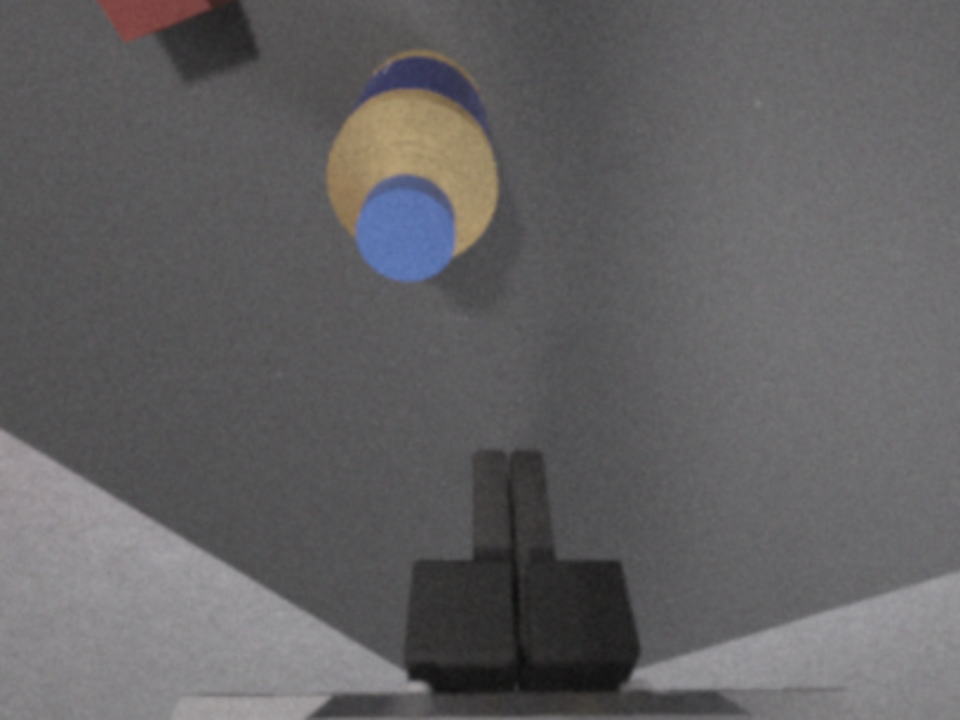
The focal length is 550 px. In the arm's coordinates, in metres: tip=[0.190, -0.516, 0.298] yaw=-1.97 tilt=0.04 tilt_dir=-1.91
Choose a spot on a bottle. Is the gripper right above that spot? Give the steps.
Bottle: at (417, 165)
Going straight down, the gripper lands at: (477, 191)
Offset right in the picture ≈ -0.024 m
Offset up in the picture ≈ 0.052 m
Picture right, in the arm's axes = (cos(yaw), sin(yaw)) = (cos(-1.97), sin(-1.97)) = (-0.389, -0.921)
Picture up, in the arm's axes = (-sin(yaw), cos(yaw)) = (0.921, -0.389)
Move = offset right * picture right + offset up * picture up = -0.024 * (-0.389, -0.921) + 0.052 * (0.921, -0.389) = (0.057, 0.002) m
Goal = tip + move = (0.190, -0.516) + (0.057, 0.002) = (0.247, -0.514) m
Length of the move = sqrt(0.057^2 + 0.002^2) = 0.057 m
Lined up (within 0.02 m)? 0.057 >= 0.02, so no
